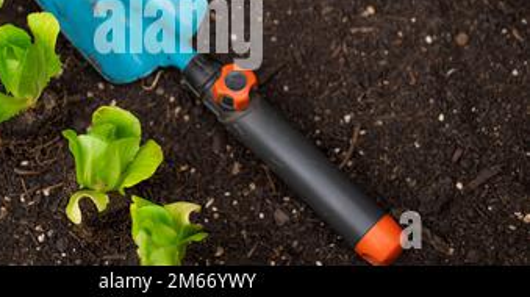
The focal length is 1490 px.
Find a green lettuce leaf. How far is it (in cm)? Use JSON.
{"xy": [113, 152], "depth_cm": 86.0}
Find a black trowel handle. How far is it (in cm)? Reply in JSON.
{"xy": [294, 158], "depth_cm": 90.9}
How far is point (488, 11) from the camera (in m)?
0.98
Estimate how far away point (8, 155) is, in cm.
95.3
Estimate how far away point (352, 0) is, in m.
0.99
